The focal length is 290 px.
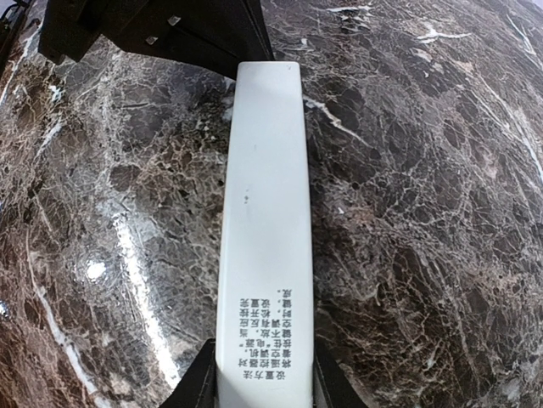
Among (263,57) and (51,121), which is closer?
(263,57)

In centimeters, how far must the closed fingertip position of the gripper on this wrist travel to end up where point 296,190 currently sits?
5.8

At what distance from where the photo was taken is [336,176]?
0.413 ft

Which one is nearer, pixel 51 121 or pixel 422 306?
pixel 422 306

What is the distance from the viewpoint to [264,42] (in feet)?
0.403

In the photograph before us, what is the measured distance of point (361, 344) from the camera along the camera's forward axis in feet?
0.316

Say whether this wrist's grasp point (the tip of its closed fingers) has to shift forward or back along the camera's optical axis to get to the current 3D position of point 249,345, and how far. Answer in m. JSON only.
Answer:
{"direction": "back", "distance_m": 0.017}

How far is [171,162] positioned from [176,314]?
0.070 metres

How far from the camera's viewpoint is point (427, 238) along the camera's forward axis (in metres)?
0.111

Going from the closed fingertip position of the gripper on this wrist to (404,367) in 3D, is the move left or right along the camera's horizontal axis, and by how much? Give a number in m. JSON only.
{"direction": "right", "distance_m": 0.054}

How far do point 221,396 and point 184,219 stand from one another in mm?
74

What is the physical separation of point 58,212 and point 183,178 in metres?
0.073

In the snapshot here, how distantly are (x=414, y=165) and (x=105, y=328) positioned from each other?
158 millimetres

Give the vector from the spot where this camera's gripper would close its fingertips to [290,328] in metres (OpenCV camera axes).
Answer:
(0.007, -0.017, -0.016)

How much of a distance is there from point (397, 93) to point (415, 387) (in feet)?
0.480

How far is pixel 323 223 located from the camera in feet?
0.384

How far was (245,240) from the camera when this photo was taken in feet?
0.294

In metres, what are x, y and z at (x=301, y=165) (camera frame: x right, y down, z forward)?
(0.013, -0.014, 0.101)

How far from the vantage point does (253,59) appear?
0.125 m

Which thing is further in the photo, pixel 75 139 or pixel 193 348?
pixel 75 139

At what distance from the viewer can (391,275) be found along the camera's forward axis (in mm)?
106

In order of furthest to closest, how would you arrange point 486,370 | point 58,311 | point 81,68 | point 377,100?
point 81,68 > point 377,100 > point 58,311 > point 486,370

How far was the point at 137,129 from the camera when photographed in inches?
5.72

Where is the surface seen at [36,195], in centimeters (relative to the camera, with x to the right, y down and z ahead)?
(-13.1, -0.5, 13.3)

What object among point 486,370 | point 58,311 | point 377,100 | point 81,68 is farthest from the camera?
point 81,68

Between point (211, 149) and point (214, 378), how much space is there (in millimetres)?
99

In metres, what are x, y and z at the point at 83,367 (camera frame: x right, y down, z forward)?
(-0.078, 0.070, 0.096)
